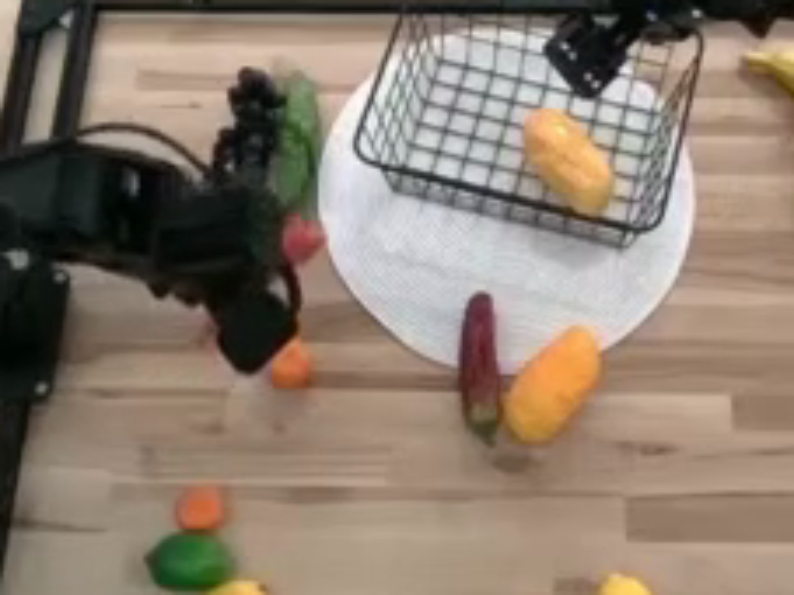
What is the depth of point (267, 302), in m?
0.86
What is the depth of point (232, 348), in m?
0.86
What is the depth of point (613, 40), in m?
0.86
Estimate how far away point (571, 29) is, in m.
0.85
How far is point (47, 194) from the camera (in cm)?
71.7
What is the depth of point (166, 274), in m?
0.82
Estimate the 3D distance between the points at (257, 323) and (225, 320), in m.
0.03
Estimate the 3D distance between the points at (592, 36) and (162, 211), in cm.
34.2
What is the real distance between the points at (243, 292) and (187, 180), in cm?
10.8
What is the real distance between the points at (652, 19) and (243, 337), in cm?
39.3
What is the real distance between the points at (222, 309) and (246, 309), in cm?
3.3
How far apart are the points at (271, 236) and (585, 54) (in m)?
0.27
